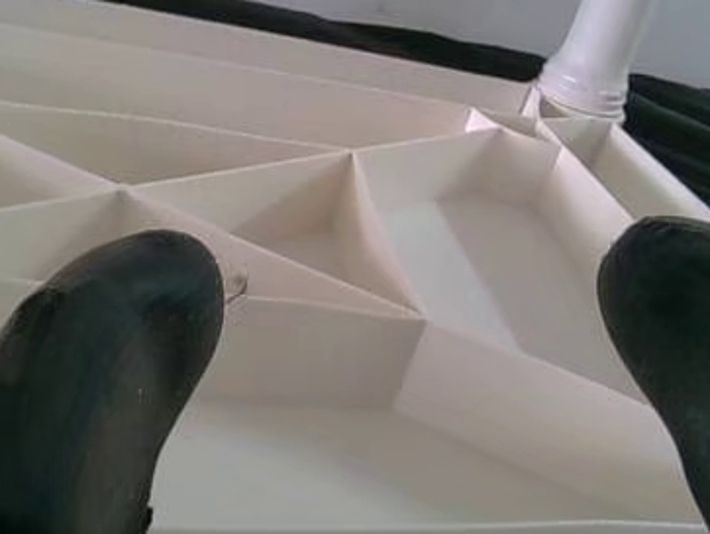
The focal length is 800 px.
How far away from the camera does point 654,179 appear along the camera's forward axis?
392mm

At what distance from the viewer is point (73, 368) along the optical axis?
0.068 metres

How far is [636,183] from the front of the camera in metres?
0.398

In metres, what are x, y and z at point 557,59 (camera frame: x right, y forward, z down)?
(0.110, 0.429, -0.112)

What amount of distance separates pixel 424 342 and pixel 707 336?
0.144 metres

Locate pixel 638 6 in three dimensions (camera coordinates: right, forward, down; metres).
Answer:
(0.147, 0.410, -0.134)

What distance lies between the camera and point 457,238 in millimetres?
332

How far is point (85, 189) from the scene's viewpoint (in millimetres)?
233

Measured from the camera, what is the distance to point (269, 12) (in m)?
0.567

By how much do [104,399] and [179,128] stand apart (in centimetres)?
23.0

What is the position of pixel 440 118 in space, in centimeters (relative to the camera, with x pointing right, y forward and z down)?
(4.0, 37.3, -6.9)

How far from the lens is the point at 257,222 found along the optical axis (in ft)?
0.892

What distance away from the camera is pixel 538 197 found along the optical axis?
0.371 metres

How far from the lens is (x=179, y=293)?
90 millimetres
